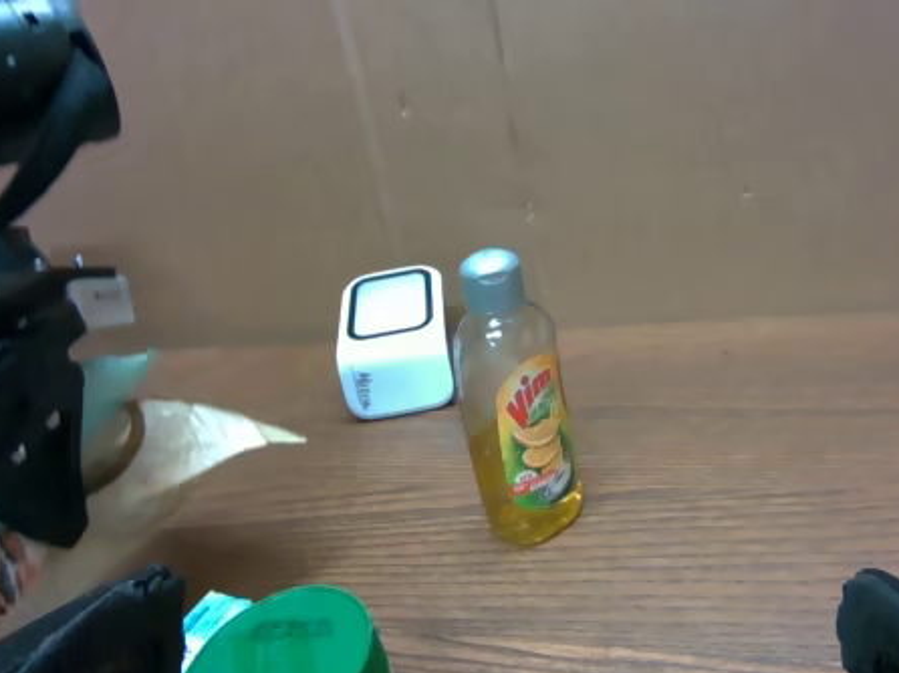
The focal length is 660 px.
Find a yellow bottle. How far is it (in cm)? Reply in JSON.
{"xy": [504, 343], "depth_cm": 33.0}
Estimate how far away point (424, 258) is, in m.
0.650
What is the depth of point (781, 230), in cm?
55.6
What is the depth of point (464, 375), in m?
0.345
